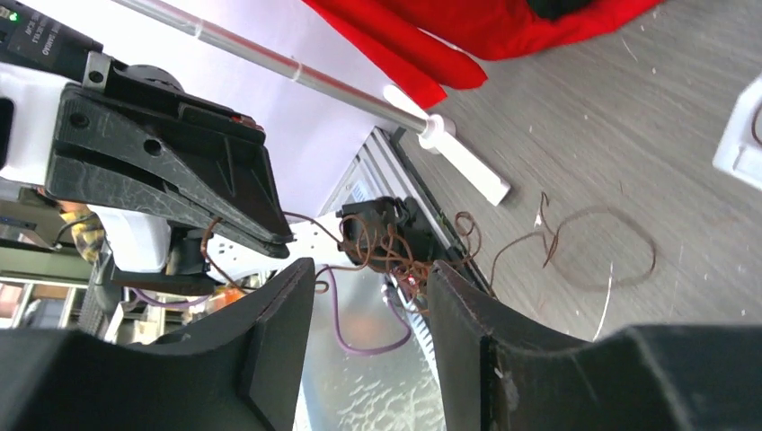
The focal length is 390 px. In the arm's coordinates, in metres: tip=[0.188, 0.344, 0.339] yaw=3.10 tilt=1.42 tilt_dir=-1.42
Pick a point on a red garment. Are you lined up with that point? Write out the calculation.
Red garment: at (496, 29)
Spot straight below the gripper: (662, 343)
Offset right in the image ≈ -0.042 m
Offset up in the image ≈ 0.365 m
Image right, in the arm's axes = (cos(yaw), sin(yaw)) = (cos(3.10), sin(3.10)) = (-0.999, 0.042)
Image up, in the arm's axes = (-sin(yaw), cos(yaw)) = (-0.042, -0.999)
Move = offset right × image right + offset up × image up = -0.042 × (-0.999, 0.042) + 0.365 × (-0.042, -0.999) = (0.027, -0.366) m
Target = tip + move = (0.188, 0.344) + (0.027, -0.366) = (0.215, -0.022) m
Length of the move = √(0.027² + (-0.366)²) = 0.367 m
Lined up (within 0.02 m)? 0.367 ≥ 0.02, so no
